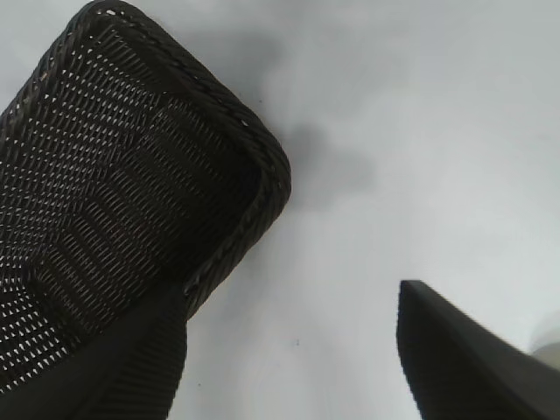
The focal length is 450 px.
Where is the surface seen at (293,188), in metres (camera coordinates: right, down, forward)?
(0.008, -0.009, 0.334)

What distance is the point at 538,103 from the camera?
0.961 ft

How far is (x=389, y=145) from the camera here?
1.042 ft

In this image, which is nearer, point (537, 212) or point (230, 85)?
point (537, 212)

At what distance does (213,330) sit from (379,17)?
0.865 ft

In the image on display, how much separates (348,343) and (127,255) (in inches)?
7.46

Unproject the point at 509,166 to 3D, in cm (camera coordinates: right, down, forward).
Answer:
(14.7, -2.2, 29.3)

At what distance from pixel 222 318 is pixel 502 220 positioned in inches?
8.19

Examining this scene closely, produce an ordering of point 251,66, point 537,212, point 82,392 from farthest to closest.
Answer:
point 251,66 > point 537,212 > point 82,392

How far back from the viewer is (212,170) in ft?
1.142

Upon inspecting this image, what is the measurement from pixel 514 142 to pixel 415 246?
93 millimetres

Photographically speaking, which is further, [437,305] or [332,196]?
[332,196]

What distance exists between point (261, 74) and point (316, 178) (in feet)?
0.311

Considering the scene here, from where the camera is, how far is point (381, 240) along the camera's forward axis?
312 millimetres

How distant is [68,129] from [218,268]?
0.165m

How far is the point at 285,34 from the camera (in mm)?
351

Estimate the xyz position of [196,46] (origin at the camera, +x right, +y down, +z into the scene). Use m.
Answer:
(-0.072, -0.127, 0.374)

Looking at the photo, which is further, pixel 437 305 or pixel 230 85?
pixel 230 85

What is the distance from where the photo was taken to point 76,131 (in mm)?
335

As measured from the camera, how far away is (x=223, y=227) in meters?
0.341

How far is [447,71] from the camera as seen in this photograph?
1.022ft

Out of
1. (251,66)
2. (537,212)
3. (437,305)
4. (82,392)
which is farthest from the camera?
(251,66)

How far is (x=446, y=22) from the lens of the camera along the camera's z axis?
31.6cm
